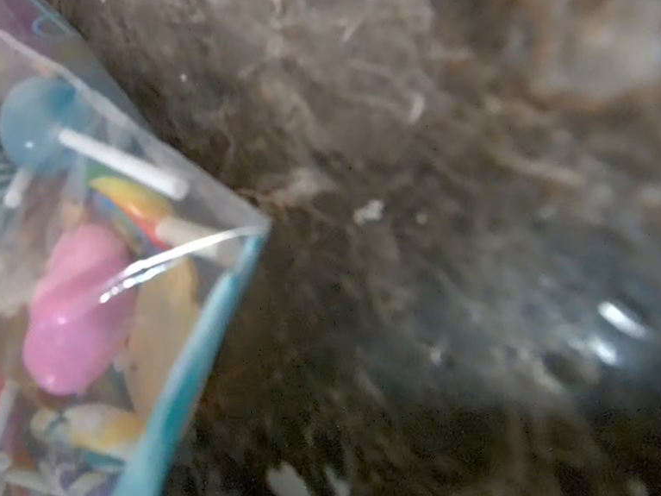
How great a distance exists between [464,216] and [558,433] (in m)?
0.02

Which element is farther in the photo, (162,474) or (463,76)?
(162,474)

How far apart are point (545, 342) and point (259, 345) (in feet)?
0.14

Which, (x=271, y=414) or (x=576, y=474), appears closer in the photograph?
(x=576, y=474)

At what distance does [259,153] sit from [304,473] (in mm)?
42

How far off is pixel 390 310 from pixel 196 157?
0.124ft

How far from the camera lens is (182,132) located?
0.292ft

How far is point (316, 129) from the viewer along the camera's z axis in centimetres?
7.0

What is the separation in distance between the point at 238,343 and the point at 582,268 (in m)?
0.05

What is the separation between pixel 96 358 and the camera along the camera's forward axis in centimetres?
8.9

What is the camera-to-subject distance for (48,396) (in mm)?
95

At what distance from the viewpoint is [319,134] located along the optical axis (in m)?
0.07

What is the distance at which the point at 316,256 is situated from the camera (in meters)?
0.07

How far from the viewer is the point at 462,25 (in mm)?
55

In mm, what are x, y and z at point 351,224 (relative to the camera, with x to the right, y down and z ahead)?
(2, -3, 70)

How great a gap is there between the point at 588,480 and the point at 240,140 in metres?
0.05

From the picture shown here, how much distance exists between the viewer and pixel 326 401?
8.0cm

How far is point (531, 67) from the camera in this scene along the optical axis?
0.05 metres

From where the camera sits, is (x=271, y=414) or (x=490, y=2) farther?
(x=271, y=414)

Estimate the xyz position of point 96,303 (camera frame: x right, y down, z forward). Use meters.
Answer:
(-0.037, 0.008, 0.088)

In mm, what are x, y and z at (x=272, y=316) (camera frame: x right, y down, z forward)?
(-9, 9, 84)
